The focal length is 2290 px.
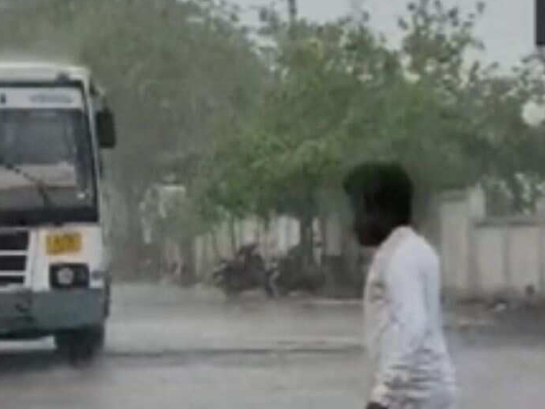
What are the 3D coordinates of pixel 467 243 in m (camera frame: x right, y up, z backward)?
(3.59, -0.72, -42.12)

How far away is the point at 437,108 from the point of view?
43934 millimetres

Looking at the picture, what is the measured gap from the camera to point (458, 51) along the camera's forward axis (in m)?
46.5

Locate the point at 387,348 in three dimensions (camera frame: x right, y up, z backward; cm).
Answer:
(43, -54, -859)

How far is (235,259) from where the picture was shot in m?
50.8

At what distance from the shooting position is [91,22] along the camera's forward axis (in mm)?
61843

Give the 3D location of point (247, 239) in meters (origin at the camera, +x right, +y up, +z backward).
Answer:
(-0.60, -0.84, -55.46)

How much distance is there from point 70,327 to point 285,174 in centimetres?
2256

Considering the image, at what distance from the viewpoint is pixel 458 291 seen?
4261cm

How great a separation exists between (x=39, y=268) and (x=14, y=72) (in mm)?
2043

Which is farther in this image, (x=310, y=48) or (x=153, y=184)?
(x=153, y=184)

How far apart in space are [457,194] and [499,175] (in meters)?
1.95

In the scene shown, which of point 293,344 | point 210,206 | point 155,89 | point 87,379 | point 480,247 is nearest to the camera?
point 87,379

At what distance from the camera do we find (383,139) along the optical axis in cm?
4396

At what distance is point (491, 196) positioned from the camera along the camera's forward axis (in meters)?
44.7

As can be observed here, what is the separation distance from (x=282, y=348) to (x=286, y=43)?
2310 centimetres

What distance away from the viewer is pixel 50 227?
22.8 m

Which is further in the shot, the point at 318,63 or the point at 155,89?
the point at 155,89

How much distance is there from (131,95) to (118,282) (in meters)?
5.12

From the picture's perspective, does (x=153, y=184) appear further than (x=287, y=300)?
Yes

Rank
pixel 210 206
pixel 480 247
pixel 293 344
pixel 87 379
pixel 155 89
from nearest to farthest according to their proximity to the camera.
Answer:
pixel 87 379
pixel 293 344
pixel 480 247
pixel 210 206
pixel 155 89

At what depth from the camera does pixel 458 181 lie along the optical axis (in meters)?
44.4

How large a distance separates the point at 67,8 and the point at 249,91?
876 centimetres
